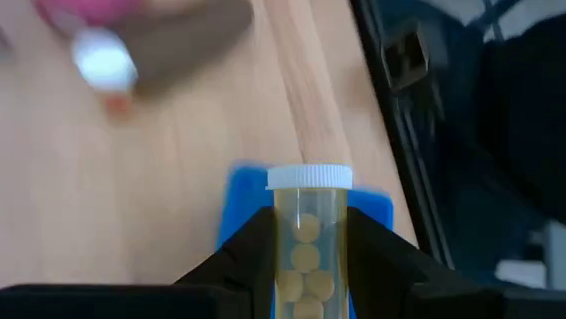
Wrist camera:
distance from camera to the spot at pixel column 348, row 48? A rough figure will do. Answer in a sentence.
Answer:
The camera sees the spot at pixel column 348, row 48 at a depth of 33 cm.
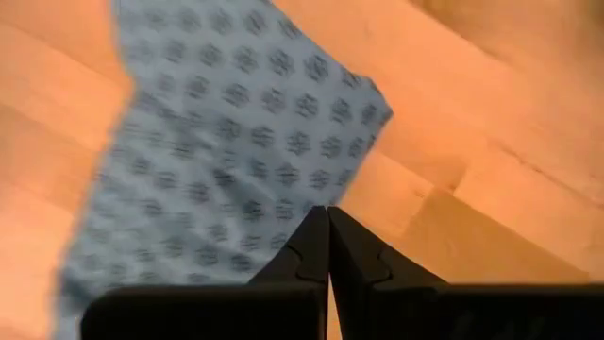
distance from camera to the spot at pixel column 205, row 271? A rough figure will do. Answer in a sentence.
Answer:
The camera sees the spot at pixel column 205, row 271 at a depth of 22 cm.
